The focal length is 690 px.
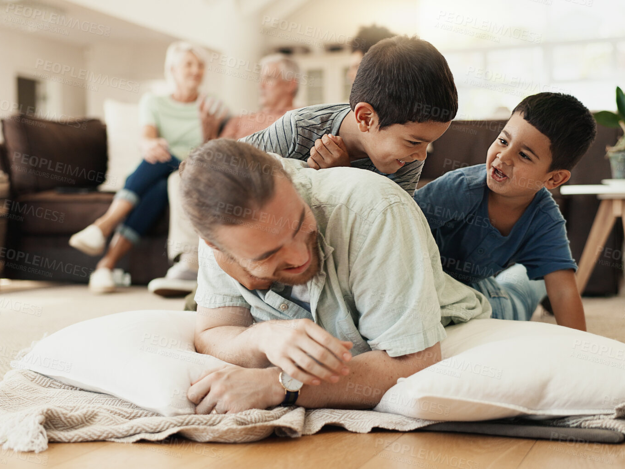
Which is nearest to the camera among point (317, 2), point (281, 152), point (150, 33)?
point (281, 152)

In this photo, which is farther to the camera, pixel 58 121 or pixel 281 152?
pixel 58 121

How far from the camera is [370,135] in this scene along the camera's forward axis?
137 centimetres

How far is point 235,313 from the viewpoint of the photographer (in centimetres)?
126

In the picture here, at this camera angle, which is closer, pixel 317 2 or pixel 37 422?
pixel 37 422

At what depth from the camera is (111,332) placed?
131 cm

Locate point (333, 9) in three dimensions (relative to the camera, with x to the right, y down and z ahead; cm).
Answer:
(27, -292, 905)

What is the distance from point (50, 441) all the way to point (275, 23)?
28.7ft

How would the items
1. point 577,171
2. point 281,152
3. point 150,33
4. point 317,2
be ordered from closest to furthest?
point 281,152 → point 577,171 → point 150,33 → point 317,2

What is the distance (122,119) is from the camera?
3.88 metres

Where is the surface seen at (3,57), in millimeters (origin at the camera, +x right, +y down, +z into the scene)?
(-3369, -1934, 7364)

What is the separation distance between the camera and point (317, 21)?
9126mm

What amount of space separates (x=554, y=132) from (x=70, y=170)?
2.78 m

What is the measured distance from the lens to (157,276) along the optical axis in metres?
3.30

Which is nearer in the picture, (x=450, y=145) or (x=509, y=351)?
(x=509, y=351)

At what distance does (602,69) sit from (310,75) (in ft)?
11.3

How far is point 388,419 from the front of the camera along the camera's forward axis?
112cm

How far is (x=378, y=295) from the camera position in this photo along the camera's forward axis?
111 centimetres

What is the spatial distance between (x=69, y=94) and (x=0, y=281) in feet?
17.1

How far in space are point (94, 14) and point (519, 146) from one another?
5840mm

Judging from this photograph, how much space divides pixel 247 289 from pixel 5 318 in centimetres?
143

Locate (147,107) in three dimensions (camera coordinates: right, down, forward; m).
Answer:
(-0.81, -0.62, 3.35)

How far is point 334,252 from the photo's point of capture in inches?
44.8
